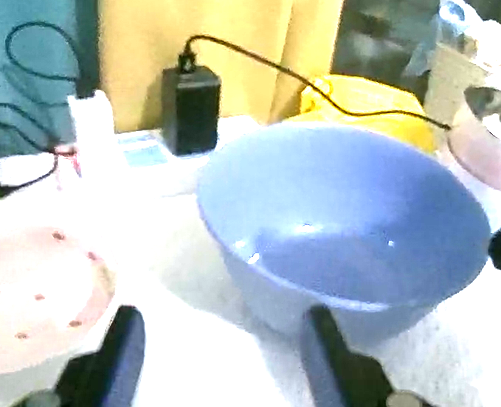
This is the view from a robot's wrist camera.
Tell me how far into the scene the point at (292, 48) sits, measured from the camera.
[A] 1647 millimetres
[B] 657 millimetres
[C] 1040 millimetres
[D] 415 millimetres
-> [D]
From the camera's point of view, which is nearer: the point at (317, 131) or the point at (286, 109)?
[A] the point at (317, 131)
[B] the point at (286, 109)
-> [A]
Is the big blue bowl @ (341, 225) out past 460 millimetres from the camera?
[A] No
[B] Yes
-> [A]
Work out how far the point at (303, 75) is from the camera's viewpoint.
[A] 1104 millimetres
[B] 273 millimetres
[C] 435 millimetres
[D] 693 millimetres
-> [C]
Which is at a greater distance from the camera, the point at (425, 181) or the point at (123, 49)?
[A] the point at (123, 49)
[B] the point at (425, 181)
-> [A]
